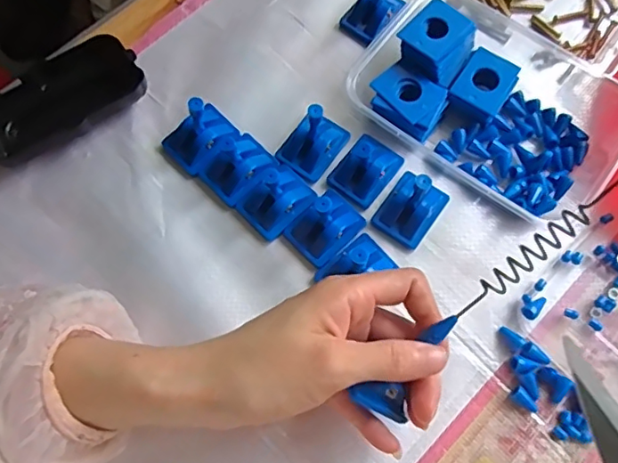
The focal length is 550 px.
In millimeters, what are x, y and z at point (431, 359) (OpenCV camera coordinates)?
(60, 62, 271)

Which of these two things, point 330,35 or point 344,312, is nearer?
point 344,312

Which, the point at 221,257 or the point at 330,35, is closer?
the point at 221,257

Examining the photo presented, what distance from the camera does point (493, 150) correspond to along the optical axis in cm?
36.9

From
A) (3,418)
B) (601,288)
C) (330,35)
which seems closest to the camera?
(3,418)

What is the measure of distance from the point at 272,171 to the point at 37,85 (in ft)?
0.571

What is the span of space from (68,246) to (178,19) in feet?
0.615

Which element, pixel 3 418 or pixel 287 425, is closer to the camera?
pixel 3 418

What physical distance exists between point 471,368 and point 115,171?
10.24 inches

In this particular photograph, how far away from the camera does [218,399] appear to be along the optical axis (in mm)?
249

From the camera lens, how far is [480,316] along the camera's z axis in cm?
33.7

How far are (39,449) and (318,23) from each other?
32.6 centimetres

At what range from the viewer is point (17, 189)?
375 mm

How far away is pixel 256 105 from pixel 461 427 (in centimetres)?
24.4

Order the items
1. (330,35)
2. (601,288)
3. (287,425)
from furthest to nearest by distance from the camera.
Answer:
(330,35)
(601,288)
(287,425)

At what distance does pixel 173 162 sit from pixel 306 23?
0.476ft

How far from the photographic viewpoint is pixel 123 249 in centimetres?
35.0

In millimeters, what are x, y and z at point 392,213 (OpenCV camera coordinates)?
(53, -12, 352)

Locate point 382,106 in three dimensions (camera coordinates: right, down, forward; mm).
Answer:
(48, -82, 362)

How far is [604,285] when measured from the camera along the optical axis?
34.3cm

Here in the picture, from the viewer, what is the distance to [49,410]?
0.259 metres

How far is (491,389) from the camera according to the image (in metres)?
0.325

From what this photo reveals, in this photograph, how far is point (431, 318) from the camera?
0.922 ft
